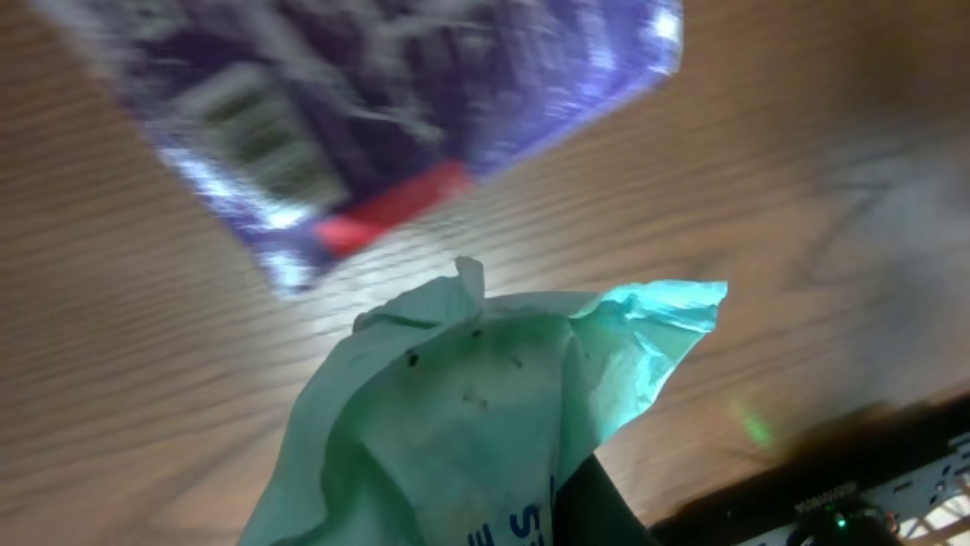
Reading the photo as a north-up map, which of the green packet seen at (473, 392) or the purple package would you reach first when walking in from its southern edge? the green packet
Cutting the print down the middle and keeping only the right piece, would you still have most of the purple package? no
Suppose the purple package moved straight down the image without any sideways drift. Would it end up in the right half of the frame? no
